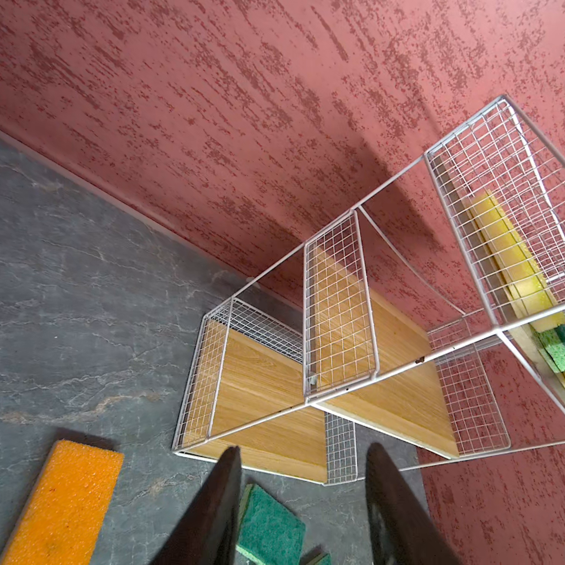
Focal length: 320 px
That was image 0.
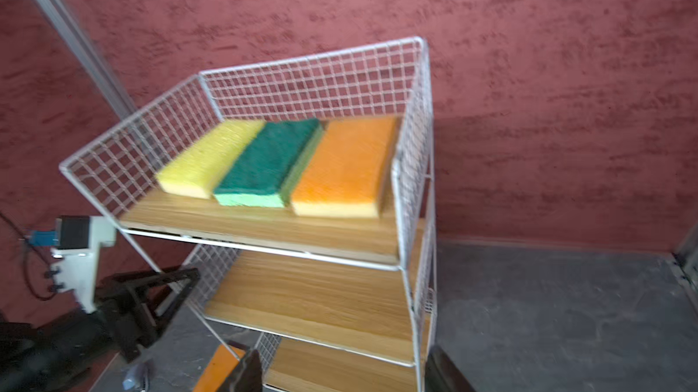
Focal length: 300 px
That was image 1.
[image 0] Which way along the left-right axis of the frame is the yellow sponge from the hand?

left

